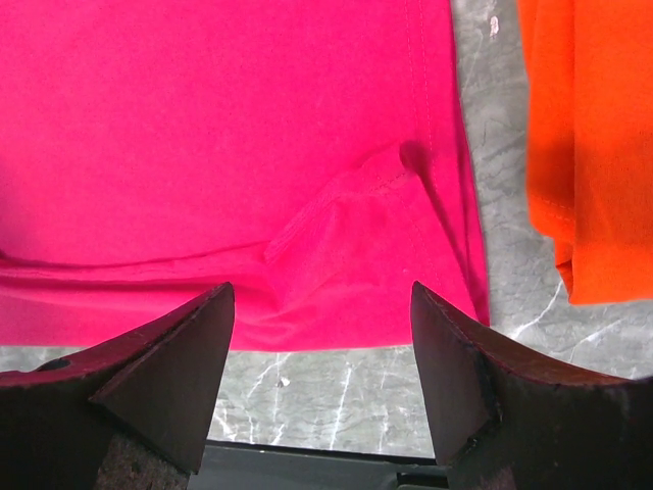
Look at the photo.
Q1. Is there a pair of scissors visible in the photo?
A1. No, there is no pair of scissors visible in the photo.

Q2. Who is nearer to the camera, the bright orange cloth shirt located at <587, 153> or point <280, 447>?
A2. the bright orange cloth shirt located at <587, 153>

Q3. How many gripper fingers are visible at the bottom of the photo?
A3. Two gripper fingers are visible at the bottom of the photo.

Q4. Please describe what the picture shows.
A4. The picture shows a bright pink cloth with a folded-over edge and a folded orange cloth lying on a grey, marble-patterned surface, with dark gripper fingers in the foreground.

